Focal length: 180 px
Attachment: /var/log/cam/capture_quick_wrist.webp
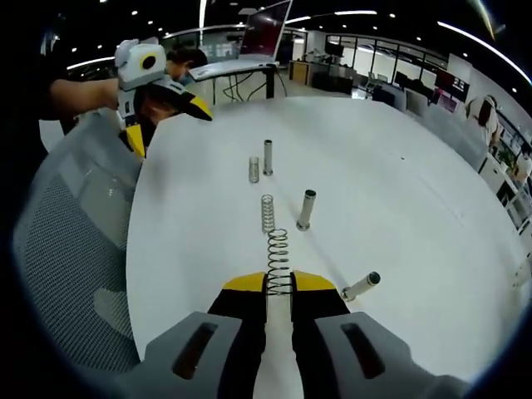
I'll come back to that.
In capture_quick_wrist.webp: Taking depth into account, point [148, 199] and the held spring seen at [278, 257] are 8.9 inches apart.
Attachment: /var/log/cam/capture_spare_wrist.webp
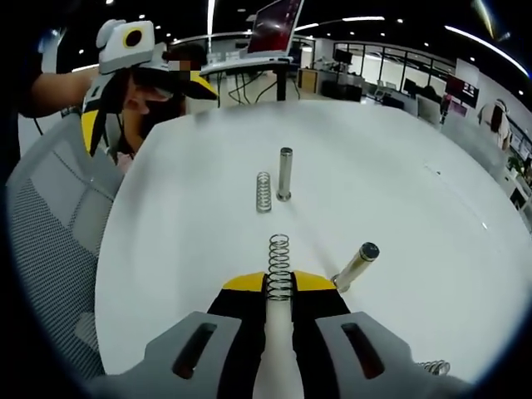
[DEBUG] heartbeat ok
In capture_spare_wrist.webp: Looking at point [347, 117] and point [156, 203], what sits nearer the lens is point [156, 203].
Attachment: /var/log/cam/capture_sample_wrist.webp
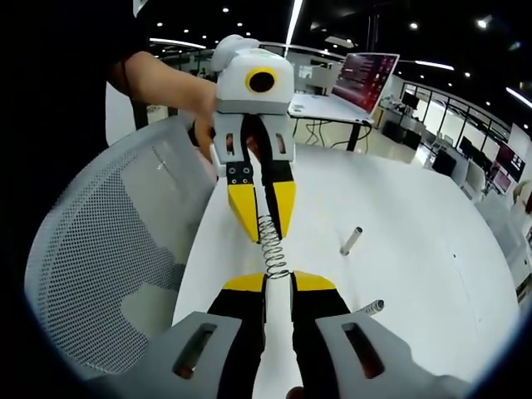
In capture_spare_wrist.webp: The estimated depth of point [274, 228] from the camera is 6.4 inches.
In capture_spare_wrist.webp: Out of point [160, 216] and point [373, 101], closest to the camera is point [160, 216].
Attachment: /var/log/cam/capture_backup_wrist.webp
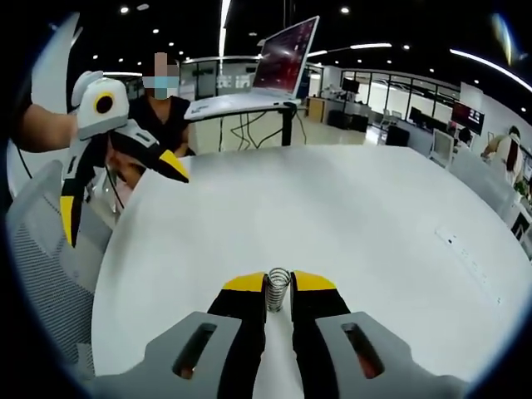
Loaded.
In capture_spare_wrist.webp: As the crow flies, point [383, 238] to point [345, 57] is 201.6 inches.
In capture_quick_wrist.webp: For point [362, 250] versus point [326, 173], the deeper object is point [326, 173].
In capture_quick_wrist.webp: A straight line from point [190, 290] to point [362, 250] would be 8.0 inches long.
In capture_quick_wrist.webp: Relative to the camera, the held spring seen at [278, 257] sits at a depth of 7.3 inches.
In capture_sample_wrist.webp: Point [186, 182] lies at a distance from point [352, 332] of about 12.6 inches.
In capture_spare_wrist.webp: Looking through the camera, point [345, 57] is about 126.5 inches away.
